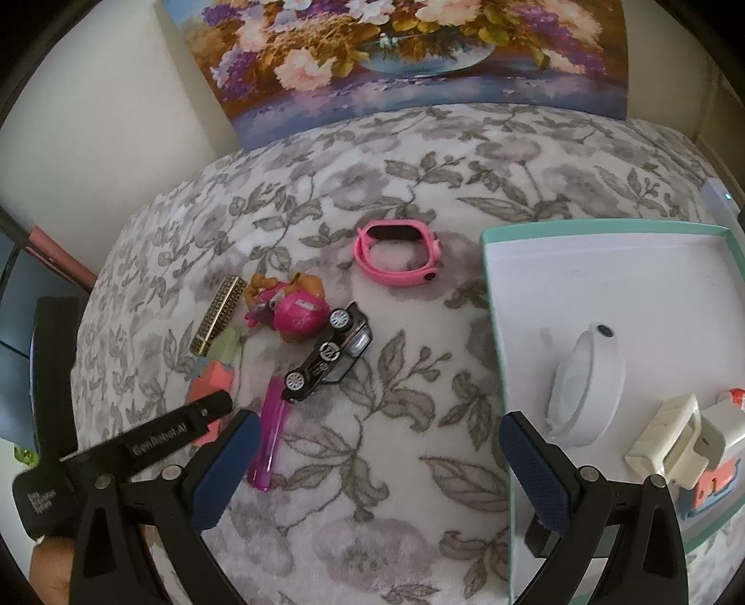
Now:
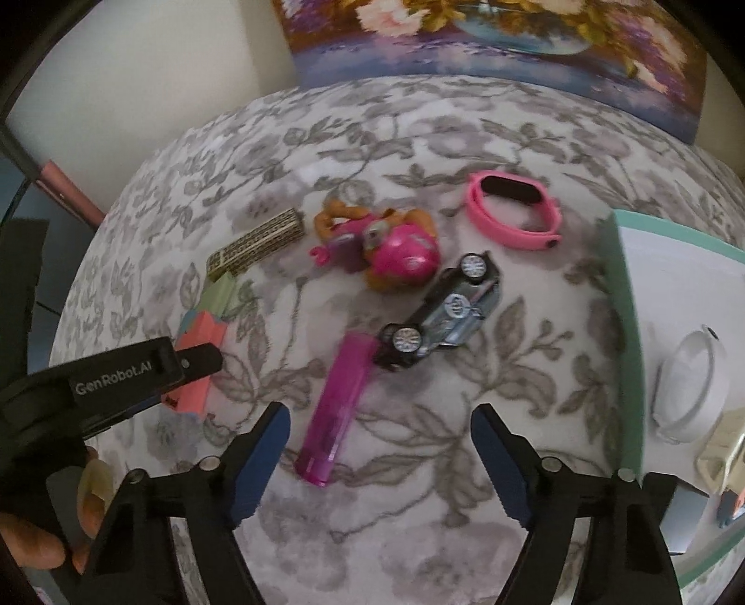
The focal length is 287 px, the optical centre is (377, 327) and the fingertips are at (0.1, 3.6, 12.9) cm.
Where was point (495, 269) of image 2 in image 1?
[363, 315]
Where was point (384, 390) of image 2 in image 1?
[301, 417]
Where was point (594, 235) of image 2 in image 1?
[479, 256]
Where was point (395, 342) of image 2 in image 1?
[288, 384]
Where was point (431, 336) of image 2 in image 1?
[312, 376]
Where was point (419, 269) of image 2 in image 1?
[304, 326]
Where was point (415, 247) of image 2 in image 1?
[299, 310]
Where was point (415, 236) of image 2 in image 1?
[300, 301]
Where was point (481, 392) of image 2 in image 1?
[369, 413]
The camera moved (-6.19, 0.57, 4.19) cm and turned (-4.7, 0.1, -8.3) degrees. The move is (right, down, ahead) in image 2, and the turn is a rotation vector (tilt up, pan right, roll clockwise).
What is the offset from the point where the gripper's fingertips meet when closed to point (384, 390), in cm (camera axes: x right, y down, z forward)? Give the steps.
Same point in image 1: (301, 417)
Lens distortion: too large to triangulate
Depth ~ 14.1 cm
Right of the camera = (x - centre x) * depth / focal length = (384 - 377) * 14.1 / 287 = 0.3 cm
Down from the camera = (y - centre y) * depth / focal length = (390 - 327) * 14.1 / 287 = 3.1 cm
From the fingertips = (right, down, depth) - fingertips = (0.3, 3.1, 14.1) - (0.1, 3.6, 12.9) = (0.2, -0.5, 1.2) cm
If I closed now, would that point be between the fingertips? maybe
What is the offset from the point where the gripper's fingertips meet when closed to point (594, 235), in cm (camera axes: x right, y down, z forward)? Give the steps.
Same point in image 1: (479, 256)
Lens distortion: too large to triangulate
Depth ~ 14.0 cm
Right of the camera ~ 14.2 cm
Down from the camera ~ -6.0 cm
From the fingertips = (right, down, depth) - fingertips = (14.2, -6.0, 14.0) - (0.1, 3.6, 12.9) = (14.1, -9.6, 1.1) cm
If I closed now, would that point be between the fingertips? no
